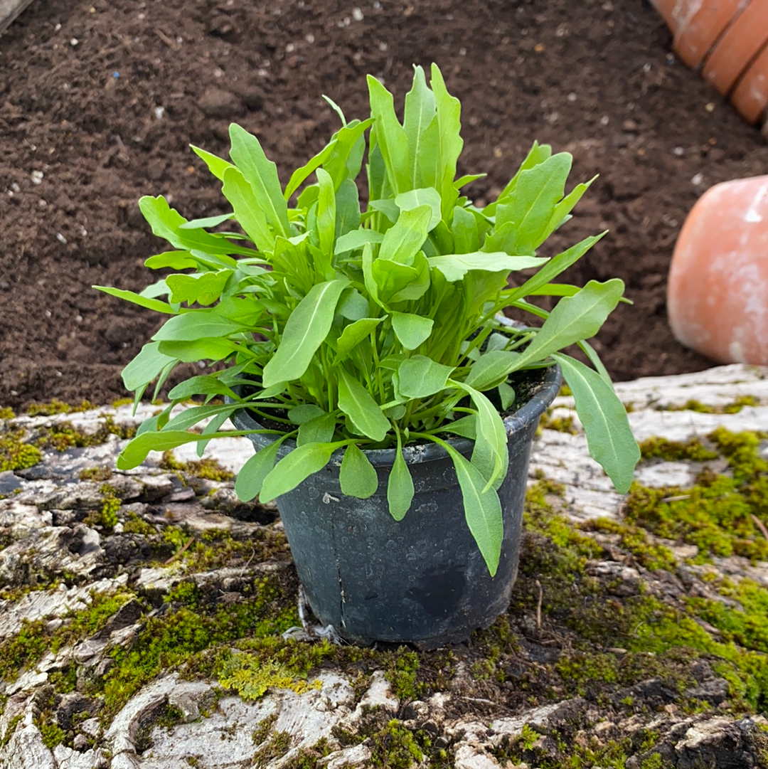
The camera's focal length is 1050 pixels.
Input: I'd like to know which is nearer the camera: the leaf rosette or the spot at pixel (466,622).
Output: The leaf rosette.
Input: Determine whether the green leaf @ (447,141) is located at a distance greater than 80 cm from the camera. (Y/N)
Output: N.
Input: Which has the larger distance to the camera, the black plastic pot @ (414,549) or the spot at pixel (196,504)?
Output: The spot at pixel (196,504).
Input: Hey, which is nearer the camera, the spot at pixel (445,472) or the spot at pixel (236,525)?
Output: The spot at pixel (445,472).
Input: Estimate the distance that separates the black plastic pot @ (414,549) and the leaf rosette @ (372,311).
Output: 9.2 cm.
